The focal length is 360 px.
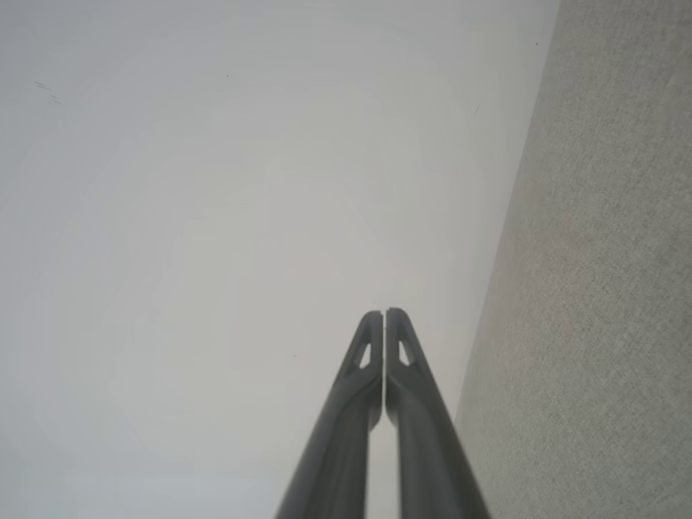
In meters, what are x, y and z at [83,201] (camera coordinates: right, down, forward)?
(-0.401, -0.089, 0.570)

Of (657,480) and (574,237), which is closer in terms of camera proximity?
(657,480)

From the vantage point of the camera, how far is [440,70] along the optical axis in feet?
1.546

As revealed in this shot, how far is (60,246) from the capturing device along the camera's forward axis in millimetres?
598

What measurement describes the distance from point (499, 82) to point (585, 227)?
13.80 inches

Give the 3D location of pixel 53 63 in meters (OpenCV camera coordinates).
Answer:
(-0.382, -0.257, 0.479)

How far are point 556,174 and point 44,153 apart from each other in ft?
2.172

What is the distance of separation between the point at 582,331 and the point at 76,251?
2.313 feet

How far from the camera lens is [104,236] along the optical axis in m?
0.596

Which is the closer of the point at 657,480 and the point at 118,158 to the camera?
the point at 657,480

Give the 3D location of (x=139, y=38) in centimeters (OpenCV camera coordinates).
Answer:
(-26.3, -28.2, 46.5)

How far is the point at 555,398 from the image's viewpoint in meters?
0.247

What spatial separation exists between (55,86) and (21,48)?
56mm

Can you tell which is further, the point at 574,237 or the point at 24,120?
the point at 24,120

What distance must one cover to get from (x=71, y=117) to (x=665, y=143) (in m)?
0.660

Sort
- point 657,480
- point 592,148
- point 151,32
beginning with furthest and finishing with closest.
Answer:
1. point 151,32
2. point 592,148
3. point 657,480

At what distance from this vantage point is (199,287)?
25.19 inches

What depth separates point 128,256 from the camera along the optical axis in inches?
24.22

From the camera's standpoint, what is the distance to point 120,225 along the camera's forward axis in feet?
1.932

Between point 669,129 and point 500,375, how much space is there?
28.5cm

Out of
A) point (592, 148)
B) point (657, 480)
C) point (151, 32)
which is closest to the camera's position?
point (657, 480)

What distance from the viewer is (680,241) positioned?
0.144 m

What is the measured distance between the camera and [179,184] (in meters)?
0.551
